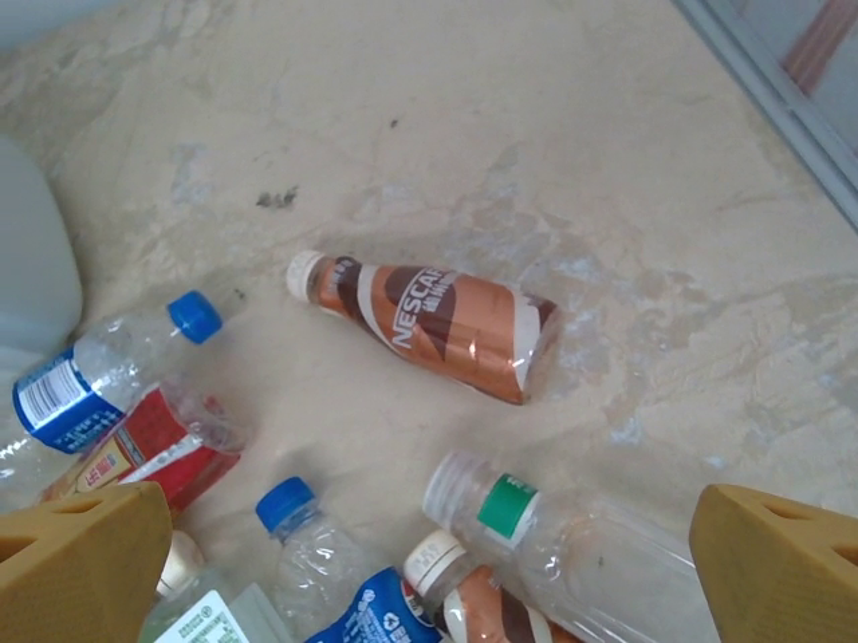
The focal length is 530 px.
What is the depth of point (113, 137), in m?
0.421
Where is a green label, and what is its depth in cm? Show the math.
Location: (507, 501)
Endpoints: (492, 529), (519, 480)
Size in the image = √((519 - 492)² + (529 - 480)²) = 56 px
True size ≈ 2.7 cm
Distance = focal length × true size / size in the image = 530 × 2.7 / 56 = 25.6 cm
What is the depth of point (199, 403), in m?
0.290
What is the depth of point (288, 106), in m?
0.402
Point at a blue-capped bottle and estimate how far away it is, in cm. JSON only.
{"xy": [338, 592], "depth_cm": 26.4}
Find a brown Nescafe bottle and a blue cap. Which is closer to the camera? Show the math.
Brown Nescafe bottle: pixel (475, 331), depth ≈ 26.0 cm
Blue cap: pixel (192, 311), depth ≈ 31.4 cm
Compare the depths: 26.0 < 31.4
Closer: brown Nescafe bottle
